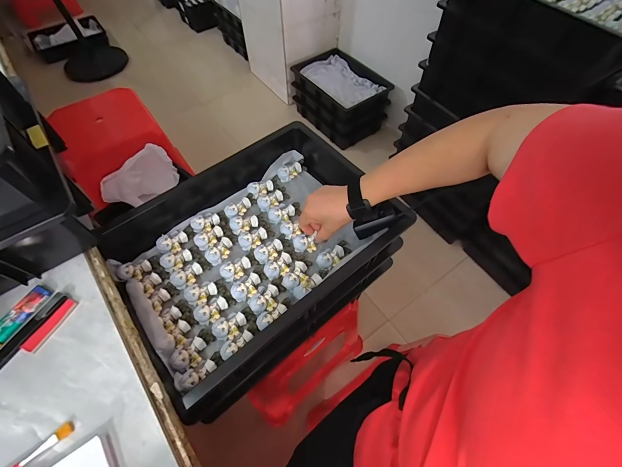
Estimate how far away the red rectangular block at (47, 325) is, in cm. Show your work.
Edge pixels: (74, 300), (24, 352)
Physical size ≈ 8.3 cm
Size in pixels = √((74 − 24)² + (352 − 300)²) = 72 px
Focal length ≈ 300 px
Depth = focal length × physical size ÷ size in pixels = 300 × 8.3 ÷ 72 = 34.6 cm
